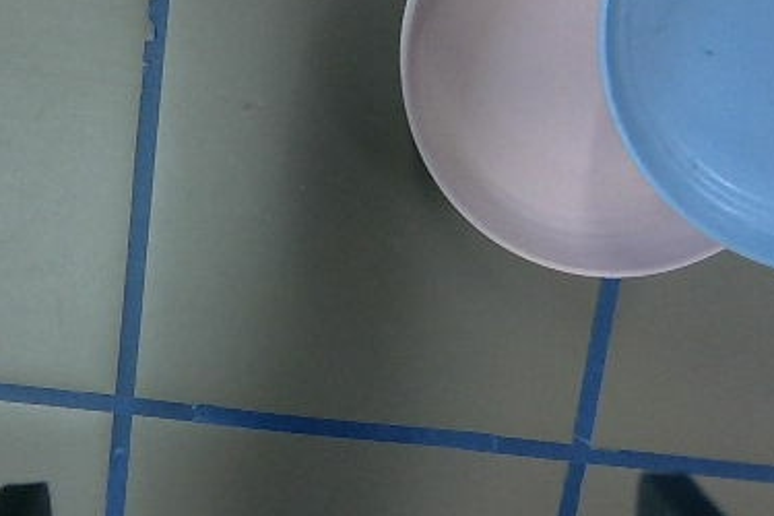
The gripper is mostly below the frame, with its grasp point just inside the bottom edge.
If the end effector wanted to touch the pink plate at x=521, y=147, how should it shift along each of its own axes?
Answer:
right by 11.4 centimetres, up by 2.9 centimetres, forward by 31.4 centimetres
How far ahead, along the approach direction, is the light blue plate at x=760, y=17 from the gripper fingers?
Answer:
26.7 centimetres
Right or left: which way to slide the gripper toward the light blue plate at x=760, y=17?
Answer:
right
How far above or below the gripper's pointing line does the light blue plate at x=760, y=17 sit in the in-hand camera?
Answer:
up by 9.0 centimetres
